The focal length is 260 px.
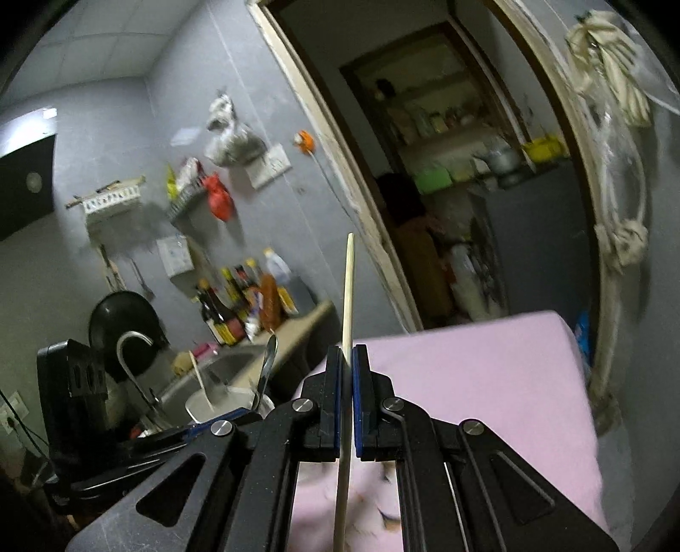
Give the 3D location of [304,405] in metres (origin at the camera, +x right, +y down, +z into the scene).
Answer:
(-0.013, 0.043, 0.087)

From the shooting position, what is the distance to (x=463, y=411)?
10.88 inches

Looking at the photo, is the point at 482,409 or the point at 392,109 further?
the point at 392,109

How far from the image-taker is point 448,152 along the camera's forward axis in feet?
5.298

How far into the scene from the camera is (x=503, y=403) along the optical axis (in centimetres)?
25.4

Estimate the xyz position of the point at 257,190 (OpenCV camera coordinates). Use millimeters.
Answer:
(-289, -330, 826)

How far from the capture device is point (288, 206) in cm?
80.6

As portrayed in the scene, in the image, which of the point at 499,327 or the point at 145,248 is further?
the point at 145,248

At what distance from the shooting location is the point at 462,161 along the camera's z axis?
62.89 inches

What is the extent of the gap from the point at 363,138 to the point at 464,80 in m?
0.922

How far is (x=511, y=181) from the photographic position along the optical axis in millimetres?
977

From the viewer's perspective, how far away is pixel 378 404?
0.087 m

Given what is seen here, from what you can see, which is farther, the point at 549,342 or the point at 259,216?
the point at 259,216

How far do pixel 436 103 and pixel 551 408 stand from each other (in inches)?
78.44

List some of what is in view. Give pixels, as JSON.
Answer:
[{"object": "chopstick", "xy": [348, 306]}]

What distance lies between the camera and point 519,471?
0.046 meters

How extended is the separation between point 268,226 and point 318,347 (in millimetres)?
493

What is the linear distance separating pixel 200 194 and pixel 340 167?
0.586 m
